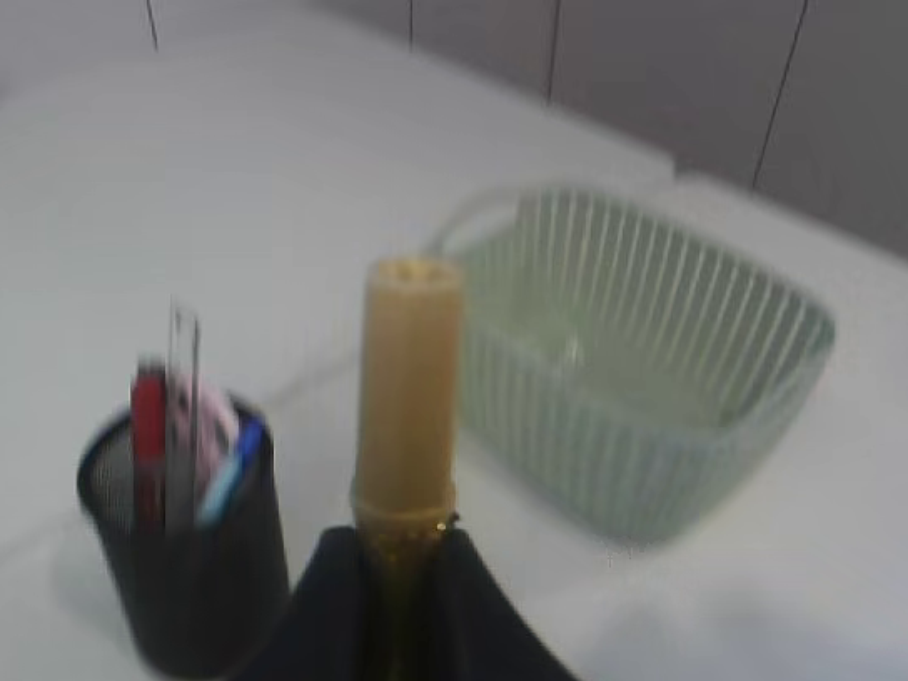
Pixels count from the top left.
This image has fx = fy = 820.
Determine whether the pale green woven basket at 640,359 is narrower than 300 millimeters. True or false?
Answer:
True
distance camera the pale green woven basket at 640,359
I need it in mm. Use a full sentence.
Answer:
The pale green woven basket at 640,359 sits 472 millimeters from the camera.
